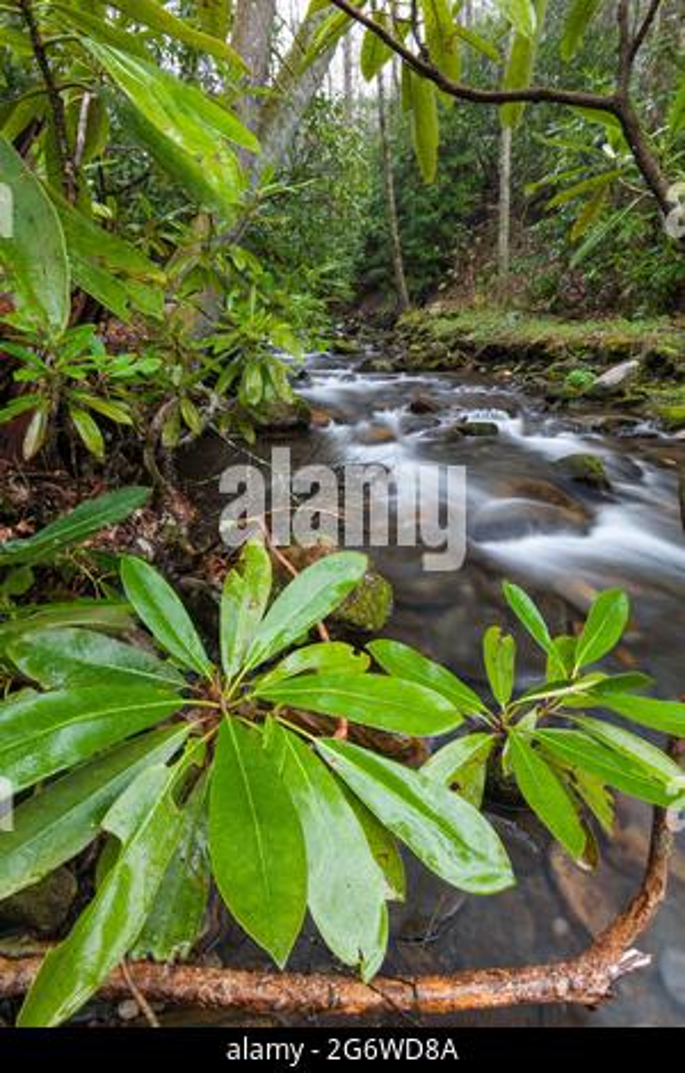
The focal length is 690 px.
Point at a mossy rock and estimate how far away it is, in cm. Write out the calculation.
Pixel: (359, 601)
Endpoints: (281, 549), (387, 619)
Size in the image = √((387 - 281)² + (619 - 549)²) = 127 px
True size ≈ 36.5 cm
Distance from the camera = focal length · true size / size in the image = 690 · 36.5 / 127 = 198.3 cm
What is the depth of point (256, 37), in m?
2.470
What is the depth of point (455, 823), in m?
0.838
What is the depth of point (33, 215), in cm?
79.0
